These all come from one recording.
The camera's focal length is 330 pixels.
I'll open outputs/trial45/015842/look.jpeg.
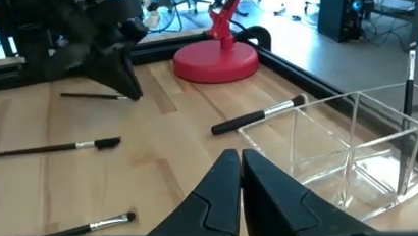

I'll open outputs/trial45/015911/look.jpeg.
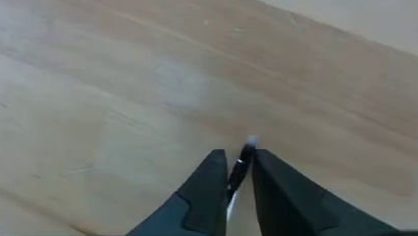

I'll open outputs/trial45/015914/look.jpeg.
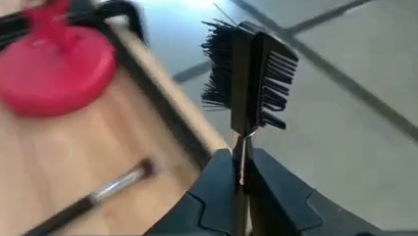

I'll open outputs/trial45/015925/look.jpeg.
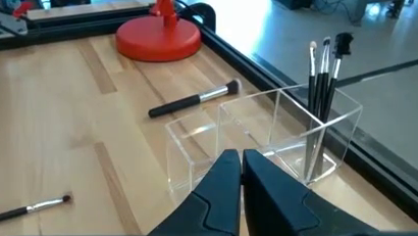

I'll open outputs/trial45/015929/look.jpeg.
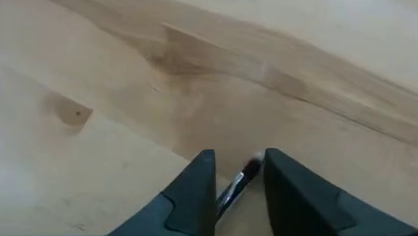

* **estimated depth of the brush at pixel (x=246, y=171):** 0.112 meters
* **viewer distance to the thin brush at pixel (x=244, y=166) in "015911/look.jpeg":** 0.112 meters
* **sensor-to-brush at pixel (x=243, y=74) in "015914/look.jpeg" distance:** 0.092 meters
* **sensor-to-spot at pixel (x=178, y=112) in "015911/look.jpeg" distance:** 0.111 meters
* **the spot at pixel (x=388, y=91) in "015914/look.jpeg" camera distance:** 1.578 meters
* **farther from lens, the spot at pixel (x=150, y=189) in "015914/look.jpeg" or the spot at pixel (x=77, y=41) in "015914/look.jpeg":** the spot at pixel (x=77, y=41) in "015914/look.jpeg"
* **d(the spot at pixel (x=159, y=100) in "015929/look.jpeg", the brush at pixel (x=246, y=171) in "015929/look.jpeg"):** 0.041 meters
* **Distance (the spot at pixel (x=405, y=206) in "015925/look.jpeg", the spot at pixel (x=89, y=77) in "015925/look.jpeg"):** 0.427 meters
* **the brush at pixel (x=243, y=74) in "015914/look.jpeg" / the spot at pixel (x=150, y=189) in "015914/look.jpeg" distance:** 0.251 meters
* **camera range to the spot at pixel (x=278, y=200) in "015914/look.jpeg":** 0.072 meters
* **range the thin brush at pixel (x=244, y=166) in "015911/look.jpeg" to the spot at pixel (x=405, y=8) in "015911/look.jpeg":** 0.071 meters
